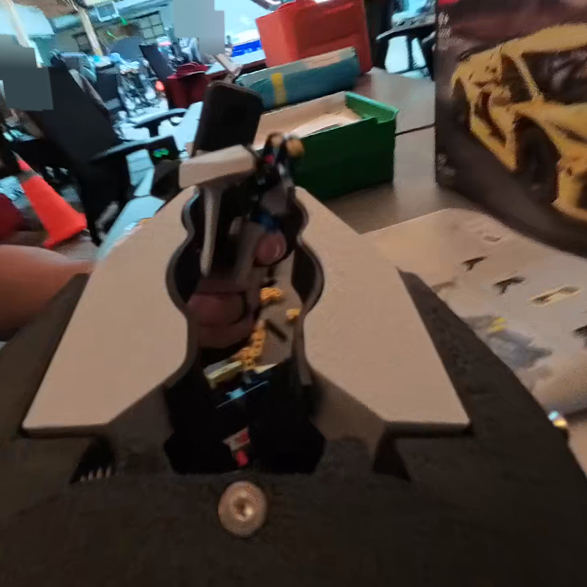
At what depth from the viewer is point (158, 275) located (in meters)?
0.090

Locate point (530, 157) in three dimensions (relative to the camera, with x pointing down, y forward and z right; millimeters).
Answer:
(-129, 374, 212)

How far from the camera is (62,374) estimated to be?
0.228 ft

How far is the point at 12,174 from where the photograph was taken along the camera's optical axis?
2.037 ft

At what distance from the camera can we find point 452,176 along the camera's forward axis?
1.641 ft

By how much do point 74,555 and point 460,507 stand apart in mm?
46

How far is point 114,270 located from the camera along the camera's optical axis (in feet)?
0.297

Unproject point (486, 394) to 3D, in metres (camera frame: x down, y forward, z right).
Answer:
(0.015, 0.075, 0.031)

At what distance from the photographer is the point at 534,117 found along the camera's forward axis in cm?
35.3

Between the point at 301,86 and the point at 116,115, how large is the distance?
3862 millimetres

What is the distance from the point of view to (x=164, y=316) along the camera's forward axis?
8.1 cm

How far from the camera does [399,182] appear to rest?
574 millimetres

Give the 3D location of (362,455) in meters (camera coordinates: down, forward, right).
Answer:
(0.022, 0.064, 0.009)

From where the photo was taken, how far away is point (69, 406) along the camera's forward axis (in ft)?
0.215
